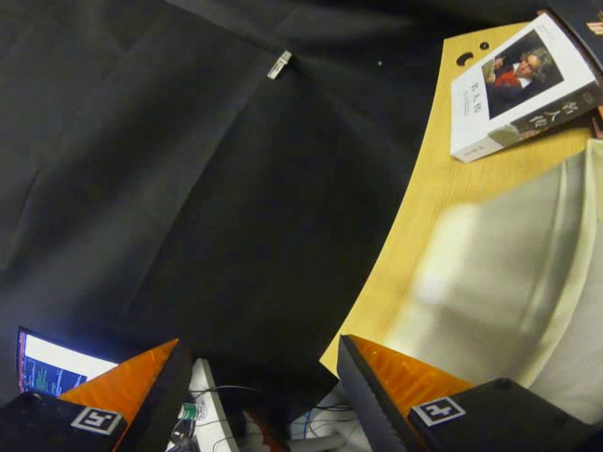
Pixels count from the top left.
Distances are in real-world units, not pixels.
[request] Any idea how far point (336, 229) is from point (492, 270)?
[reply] 0.57m
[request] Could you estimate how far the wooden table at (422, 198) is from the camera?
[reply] 0.49m
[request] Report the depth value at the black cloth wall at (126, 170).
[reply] 0.63m
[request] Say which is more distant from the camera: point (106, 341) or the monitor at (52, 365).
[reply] point (106, 341)
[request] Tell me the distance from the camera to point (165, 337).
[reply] 0.71m
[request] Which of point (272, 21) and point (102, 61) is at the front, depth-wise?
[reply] point (102, 61)
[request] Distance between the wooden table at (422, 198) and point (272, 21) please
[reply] 0.68m
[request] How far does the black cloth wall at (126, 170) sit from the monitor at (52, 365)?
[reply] 0.61m
